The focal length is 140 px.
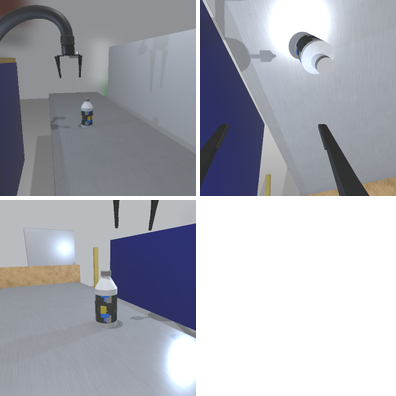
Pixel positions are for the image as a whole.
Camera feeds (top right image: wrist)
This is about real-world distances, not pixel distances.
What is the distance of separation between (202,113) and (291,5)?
0.587 metres

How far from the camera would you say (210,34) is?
2.814 feet

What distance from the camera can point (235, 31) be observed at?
332 mm

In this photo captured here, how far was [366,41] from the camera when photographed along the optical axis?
0.396m

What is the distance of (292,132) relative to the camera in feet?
1.765

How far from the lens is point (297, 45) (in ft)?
1.133

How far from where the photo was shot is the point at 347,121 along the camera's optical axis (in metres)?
0.548

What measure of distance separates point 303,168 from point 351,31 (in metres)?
0.614

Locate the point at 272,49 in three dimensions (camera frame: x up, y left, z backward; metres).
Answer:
(0.132, 0.073, -0.367)

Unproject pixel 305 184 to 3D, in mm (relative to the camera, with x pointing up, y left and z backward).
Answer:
(-492, -40, -762)

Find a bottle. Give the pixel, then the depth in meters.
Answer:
(314, 54), 0.255 meters

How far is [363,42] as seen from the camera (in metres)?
0.397

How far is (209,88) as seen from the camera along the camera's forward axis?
698 mm
